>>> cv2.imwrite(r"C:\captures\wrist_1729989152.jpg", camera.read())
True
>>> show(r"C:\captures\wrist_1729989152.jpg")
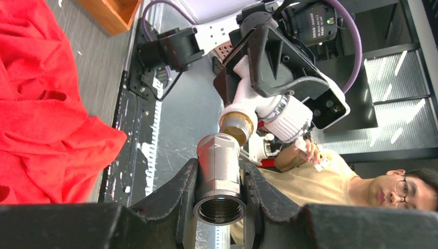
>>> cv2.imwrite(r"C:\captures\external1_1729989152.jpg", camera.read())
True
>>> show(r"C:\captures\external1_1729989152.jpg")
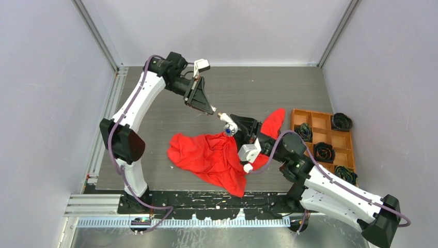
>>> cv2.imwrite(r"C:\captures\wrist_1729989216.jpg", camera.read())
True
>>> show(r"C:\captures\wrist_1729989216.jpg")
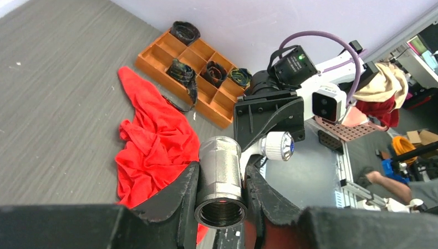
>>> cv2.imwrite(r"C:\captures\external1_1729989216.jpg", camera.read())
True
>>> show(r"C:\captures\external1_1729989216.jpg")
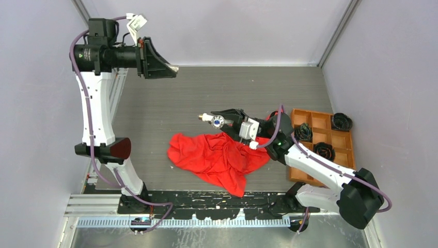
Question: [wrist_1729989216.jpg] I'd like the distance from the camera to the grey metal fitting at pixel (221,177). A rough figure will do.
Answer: Relative to the camera, the grey metal fitting at pixel (221,177) sits at a depth of 0.12 m.

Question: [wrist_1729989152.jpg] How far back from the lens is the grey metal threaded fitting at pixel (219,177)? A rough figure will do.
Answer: From the lens, the grey metal threaded fitting at pixel (219,177) is about 0.11 m away.

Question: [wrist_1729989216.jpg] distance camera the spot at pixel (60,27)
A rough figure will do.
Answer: In camera coordinates, the spot at pixel (60,27) has a depth of 0.67 m.

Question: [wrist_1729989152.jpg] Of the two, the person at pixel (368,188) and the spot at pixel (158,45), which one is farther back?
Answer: Between the person at pixel (368,188) and the spot at pixel (158,45), the more distant from the lens is the person at pixel (368,188).

